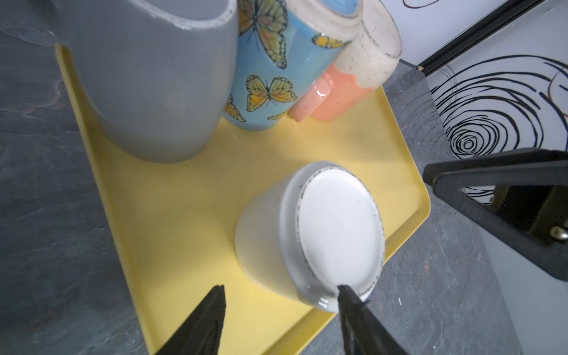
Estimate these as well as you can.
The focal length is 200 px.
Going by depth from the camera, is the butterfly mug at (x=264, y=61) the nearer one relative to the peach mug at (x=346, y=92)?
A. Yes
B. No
A. Yes
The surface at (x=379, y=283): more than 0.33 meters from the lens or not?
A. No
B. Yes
A. No
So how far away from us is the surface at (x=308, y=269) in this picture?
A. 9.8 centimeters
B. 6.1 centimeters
A. 9.8 centimeters
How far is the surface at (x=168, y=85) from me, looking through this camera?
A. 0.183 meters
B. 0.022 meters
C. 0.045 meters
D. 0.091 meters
D. 0.091 meters
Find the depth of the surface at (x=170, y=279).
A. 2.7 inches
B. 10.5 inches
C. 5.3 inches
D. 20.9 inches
C. 5.3 inches
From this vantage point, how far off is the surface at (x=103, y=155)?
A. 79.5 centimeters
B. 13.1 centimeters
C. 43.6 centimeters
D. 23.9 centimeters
B. 13.1 centimeters
